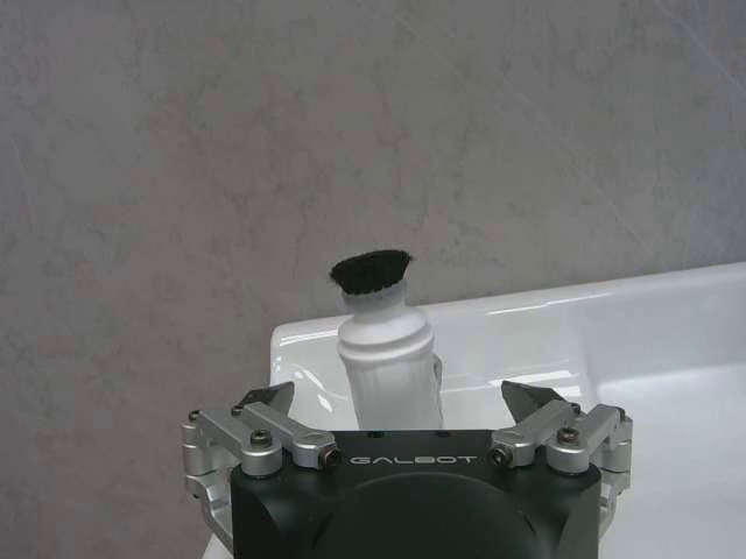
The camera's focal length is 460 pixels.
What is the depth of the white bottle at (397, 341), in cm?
17.7
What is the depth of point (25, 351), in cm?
35.7
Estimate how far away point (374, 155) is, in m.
0.310
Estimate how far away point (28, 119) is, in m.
0.302
